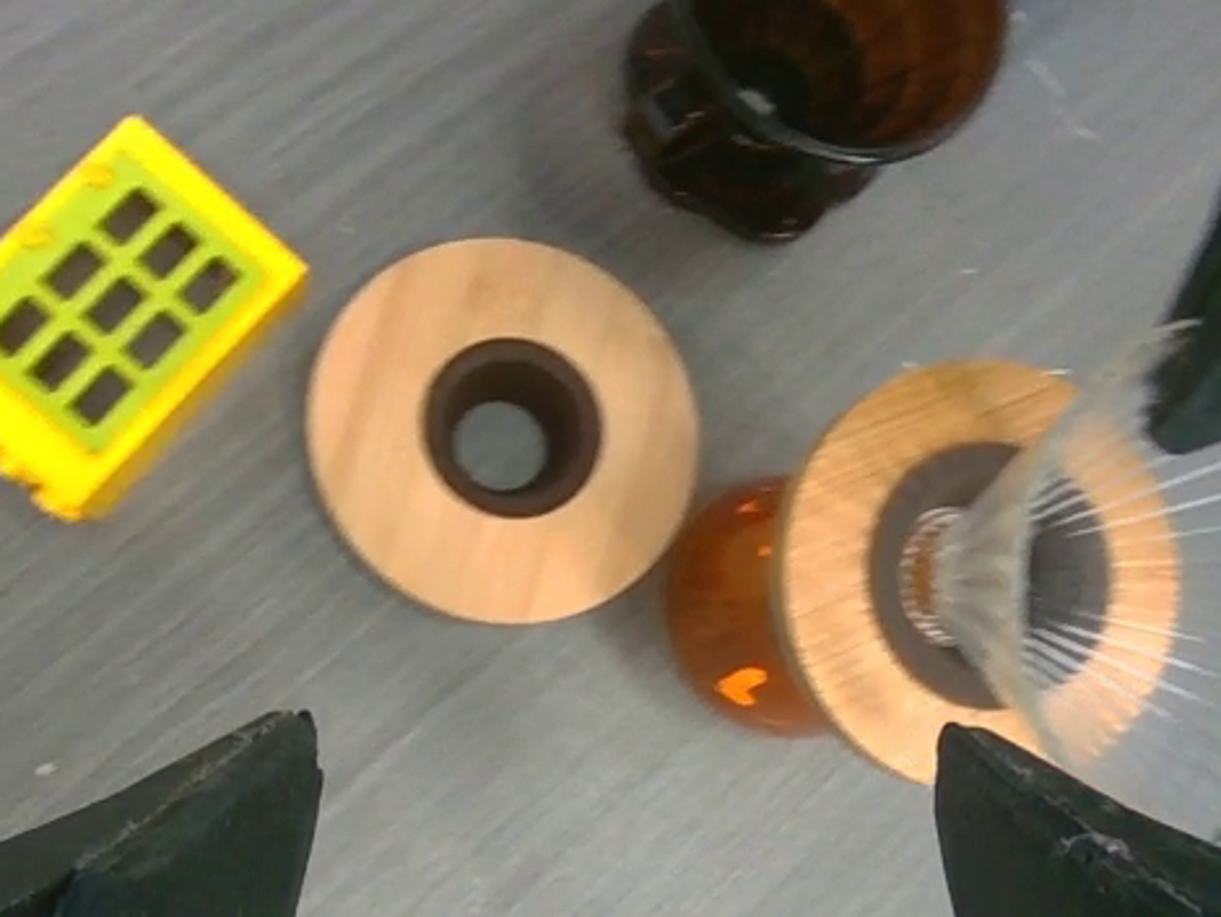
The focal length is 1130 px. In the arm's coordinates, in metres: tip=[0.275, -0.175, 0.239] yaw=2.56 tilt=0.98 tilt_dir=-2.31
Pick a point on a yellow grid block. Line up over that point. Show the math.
Yellow grid block: at (63, 357)
Going straight down, the gripper lands at: (483, 720)
Gap right in the picture ≈ -0.122 m
Gap up in the picture ≈ 0.102 m
Picture right, in the arm's axes = (cos(yaw), sin(yaw)) = (cos(2.56), sin(2.56)) = (-0.836, 0.549)
Picture up, in the arm's axes = (-sin(yaw), cos(yaw)) = (-0.549, -0.836)
Move = gap right × picture right + gap up × picture up = -0.122 × (-0.836, 0.549) + 0.102 × (-0.549, -0.836) = (0.046, -0.152) m
Goal = tip + move = (0.275, -0.175) + (0.046, -0.152) = (0.321, -0.327) m
Length of the move = √(0.046² + (-0.152)²) = 0.159 m
Lined up before moving (within 0.02 m)? 0.159 ≥ 0.02, so no
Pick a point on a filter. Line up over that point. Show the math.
Filter: at (1172, 611)
Going straight down, the gripper lands at: (483, 720)
Gap right in the picture ≈ 0.127 m
Gap up in the picture ≈ 0.023 m
Picture right, in the arm's axes = (cos(yaw), sin(yaw)) = (cos(2.56), sin(2.56)) = (-0.836, 0.549)
Picture up, in the arm's axes = (-sin(yaw), cos(yaw)) = (-0.549, -0.836)
Move = gap right × picture right + gap up × picture up = 0.127 × (-0.836, 0.549) + 0.023 × (-0.549, -0.836) = (-0.119, 0.050) m
Goal = tip + move = (0.275, -0.175) + (-0.119, 0.050) = (0.156, -0.125) m
Length of the move = √((-0.119)² + 0.050²) = 0.129 m
Lined up before moving (within 0.02 m)? 0.129 ≥ 0.02, so no
